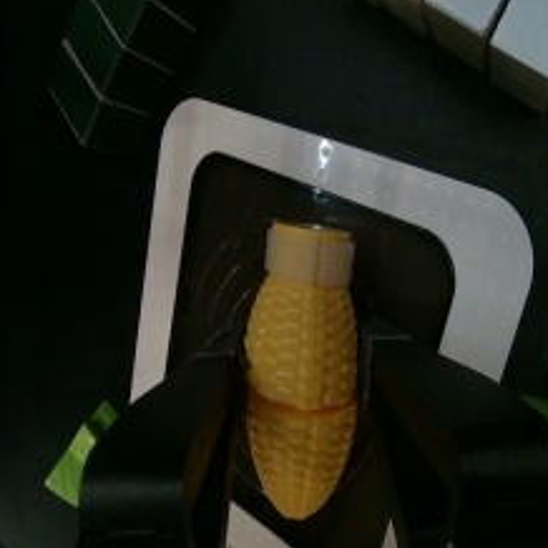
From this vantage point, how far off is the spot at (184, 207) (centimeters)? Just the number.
17.5
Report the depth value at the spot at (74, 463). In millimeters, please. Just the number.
196
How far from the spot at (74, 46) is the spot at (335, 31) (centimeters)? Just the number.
11.9
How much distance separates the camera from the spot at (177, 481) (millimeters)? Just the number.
70
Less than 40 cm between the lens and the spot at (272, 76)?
Yes
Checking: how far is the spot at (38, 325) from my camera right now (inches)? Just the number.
10.2
